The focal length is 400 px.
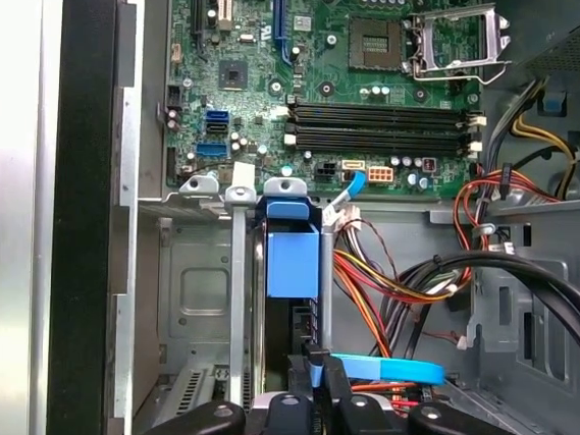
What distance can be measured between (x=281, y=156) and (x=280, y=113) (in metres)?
0.033

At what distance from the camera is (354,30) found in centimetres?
31.8

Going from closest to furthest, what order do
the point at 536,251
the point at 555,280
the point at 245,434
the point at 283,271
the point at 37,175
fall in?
the point at 245,434
the point at 283,271
the point at 555,280
the point at 536,251
the point at 37,175

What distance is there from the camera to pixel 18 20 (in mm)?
308

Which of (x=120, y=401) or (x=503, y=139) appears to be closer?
(x=120, y=401)

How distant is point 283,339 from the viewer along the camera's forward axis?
6.63 inches

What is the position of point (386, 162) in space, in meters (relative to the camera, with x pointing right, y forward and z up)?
(0.075, 0.315, 0.043)

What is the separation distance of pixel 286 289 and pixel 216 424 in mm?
69

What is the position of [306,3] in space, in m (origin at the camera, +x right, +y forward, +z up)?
(0.013, 0.316, 0.169)

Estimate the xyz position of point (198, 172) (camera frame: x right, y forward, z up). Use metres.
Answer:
(-0.068, 0.300, 0.033)

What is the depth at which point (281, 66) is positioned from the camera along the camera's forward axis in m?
0.311

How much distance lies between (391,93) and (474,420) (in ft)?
0.870

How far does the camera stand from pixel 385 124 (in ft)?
1.024

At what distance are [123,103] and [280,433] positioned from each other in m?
0.124

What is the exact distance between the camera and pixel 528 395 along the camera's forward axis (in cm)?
26.7

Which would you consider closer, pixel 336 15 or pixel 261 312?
pixel 261 312

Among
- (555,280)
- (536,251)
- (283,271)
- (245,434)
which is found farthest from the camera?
(536,251)

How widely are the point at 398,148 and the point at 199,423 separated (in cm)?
26.0

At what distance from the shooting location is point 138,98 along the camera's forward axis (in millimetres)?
151

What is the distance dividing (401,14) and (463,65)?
65 millimetres

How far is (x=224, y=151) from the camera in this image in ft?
0.986

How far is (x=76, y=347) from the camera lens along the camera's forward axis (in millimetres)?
138

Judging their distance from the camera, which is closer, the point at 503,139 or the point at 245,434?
the point at 245,434
